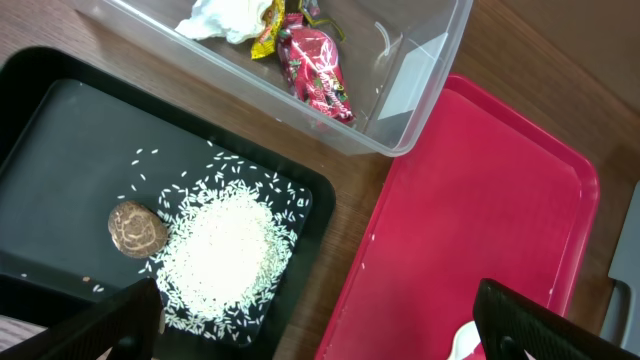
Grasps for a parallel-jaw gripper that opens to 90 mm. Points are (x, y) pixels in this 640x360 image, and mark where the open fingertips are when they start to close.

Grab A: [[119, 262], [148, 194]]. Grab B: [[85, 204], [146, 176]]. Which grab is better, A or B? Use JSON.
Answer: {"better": "A", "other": "misses"}

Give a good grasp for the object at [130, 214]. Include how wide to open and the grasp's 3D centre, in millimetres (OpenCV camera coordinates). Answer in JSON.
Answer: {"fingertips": [[104, 246], [173, 211]], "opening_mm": 59, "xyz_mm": [-155, 41, 275]}

